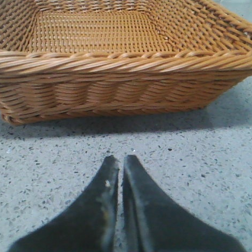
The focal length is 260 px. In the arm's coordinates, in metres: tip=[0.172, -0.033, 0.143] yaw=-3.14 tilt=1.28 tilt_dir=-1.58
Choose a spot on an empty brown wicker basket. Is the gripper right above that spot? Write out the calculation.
Empty brown wicker basket: pixel (109, 85)
Spot straight below the gripper: (112, 233)
Offset right in the picture ≈ -0.008 m
Offset up in the picture ≈ 0.074 m
Picture right, in the arm's axes = (cos(yaw), sin(yaw)) = (cos(-3.14), sin(-3.14)) = (-1.000, -0.002)
Picture up, in the arm's axes = (-sin(yaw), cos(yaw)) = (0.002, -1.000)
Move = offset right × picture right + offset up × picture up = -0.008 × (-1.000, -0.002) + 0.074 × (0.002, -1.000) = (0.008, -0.074) m
Goal = tip + move = (0.172, -0.033) + (0.008, -0.074) = (0.180, -0.107) m
Distance to move = √(0.008² + (-0.074)²) = 0.074 m
Lined up (within 0.02 m)? 0.074 ≥ 0.02, so no
